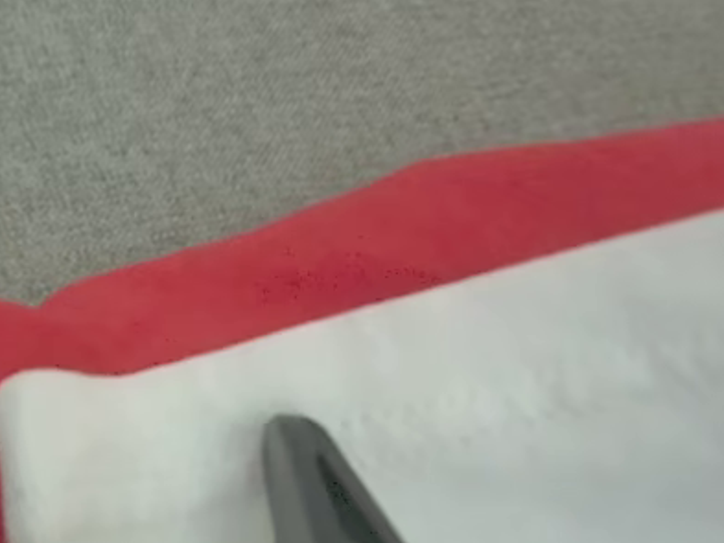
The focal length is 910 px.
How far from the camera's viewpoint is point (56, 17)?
14.1cm

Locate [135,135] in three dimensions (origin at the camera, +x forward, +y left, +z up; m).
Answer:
(0.135, 0.034, 0.021)

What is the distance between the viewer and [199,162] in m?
0.137

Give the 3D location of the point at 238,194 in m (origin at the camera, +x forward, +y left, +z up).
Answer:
(0.137, 0.018, 0.012)

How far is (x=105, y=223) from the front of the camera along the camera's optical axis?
0.414ft

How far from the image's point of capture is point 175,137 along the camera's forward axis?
0.138m

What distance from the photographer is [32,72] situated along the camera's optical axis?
0.134m

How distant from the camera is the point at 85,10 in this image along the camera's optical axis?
0.473 feet

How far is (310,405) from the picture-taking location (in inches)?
4.47

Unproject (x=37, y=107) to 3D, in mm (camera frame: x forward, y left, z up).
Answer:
(131, 48, 26)

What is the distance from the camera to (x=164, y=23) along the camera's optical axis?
0.149 meters

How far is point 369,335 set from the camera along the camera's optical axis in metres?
0.119
